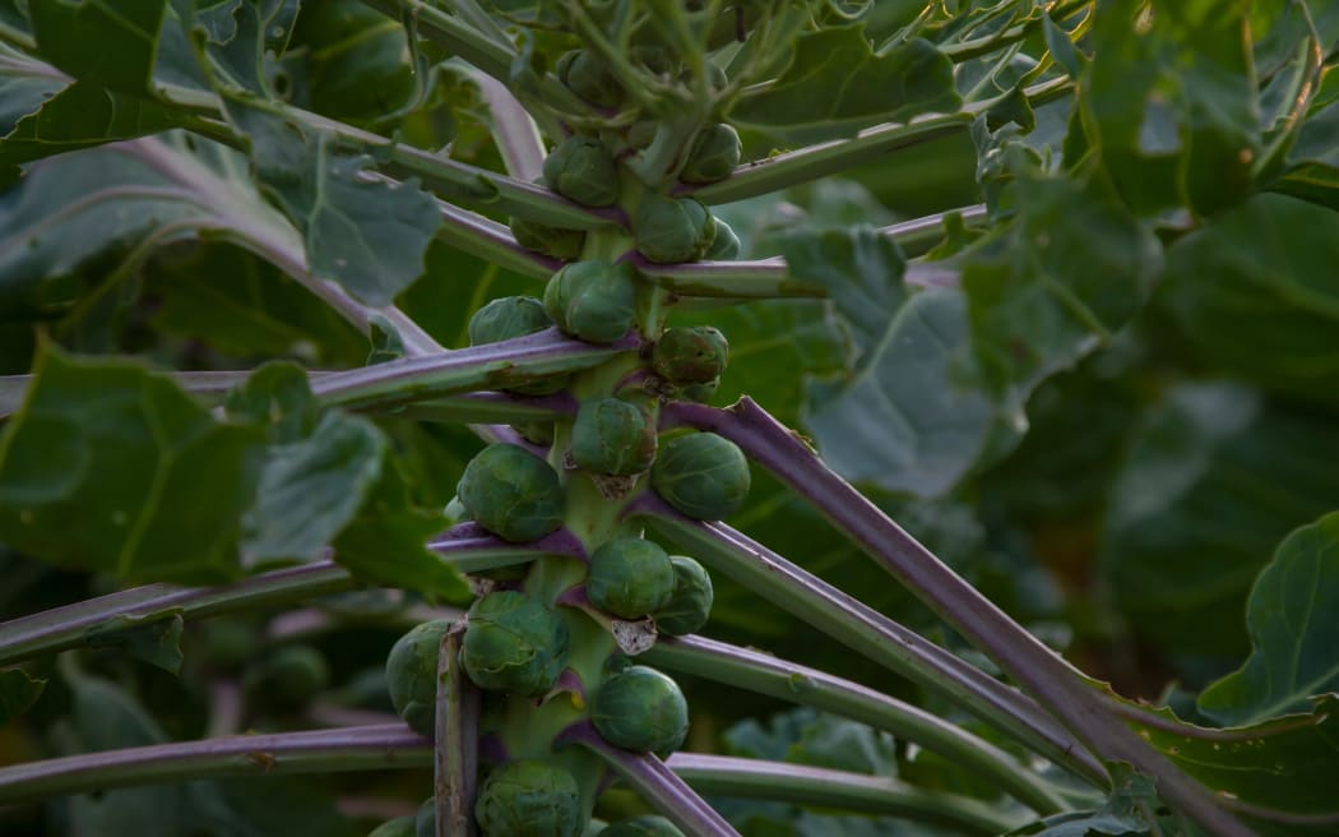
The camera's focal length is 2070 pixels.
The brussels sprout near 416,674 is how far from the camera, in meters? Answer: 0.632 m.
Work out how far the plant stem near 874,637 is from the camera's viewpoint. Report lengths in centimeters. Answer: 63.4 cm.
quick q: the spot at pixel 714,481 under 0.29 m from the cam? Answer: No.
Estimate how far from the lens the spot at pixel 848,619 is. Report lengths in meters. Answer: 0.630 m.
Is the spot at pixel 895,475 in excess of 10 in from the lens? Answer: Yes.
